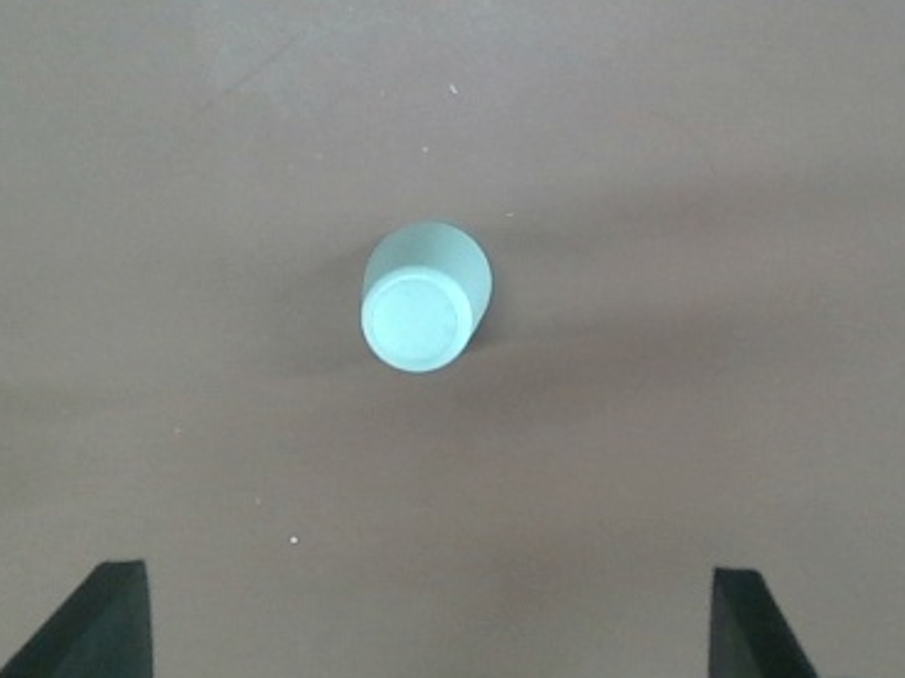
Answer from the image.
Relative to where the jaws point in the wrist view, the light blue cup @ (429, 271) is 9 millimeters up.
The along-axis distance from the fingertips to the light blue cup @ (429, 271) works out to 325 millimeters.
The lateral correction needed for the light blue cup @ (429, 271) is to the left.
